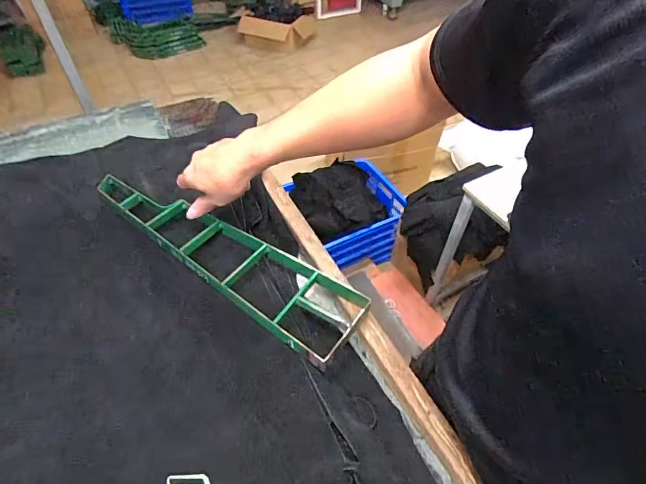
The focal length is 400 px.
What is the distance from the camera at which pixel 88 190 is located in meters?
0.683

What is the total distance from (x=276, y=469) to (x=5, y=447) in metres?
0.281

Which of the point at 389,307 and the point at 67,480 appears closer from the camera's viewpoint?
the point at 67,480

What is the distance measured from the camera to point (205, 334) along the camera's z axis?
530mm

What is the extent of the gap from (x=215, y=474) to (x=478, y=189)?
1017mm

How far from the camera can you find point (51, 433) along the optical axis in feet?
1.408

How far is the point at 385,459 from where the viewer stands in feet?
1.423

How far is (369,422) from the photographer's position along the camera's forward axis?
46.2cm

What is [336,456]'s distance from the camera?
42.9 cm

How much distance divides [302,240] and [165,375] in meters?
0.275

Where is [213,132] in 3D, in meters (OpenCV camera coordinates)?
(-0.218, -0.219, 0.801)

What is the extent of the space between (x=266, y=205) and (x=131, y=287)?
24.1 cm

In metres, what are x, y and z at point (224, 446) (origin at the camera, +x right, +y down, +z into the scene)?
(-0.106, 0.221, 0.433)

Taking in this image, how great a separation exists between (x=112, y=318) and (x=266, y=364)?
225 millimetres

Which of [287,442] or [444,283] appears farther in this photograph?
[444,283]

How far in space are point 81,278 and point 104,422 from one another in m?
0.227

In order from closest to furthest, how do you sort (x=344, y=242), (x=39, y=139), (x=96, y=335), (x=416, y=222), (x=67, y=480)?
1. (x=67, y=480)
2. (x=96, y=335)
3. (x=39, y=139)
4. (x=416, y=222)
5. (x=344, y=242)

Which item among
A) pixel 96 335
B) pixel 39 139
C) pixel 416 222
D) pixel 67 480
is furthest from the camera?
pixel 416 222

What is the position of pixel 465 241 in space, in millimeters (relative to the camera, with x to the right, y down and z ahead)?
(525, -3, 1475)

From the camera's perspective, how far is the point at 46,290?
557mm

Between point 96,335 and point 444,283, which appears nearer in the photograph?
point 96,335

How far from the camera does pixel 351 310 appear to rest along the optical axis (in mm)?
555

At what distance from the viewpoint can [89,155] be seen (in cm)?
73.4
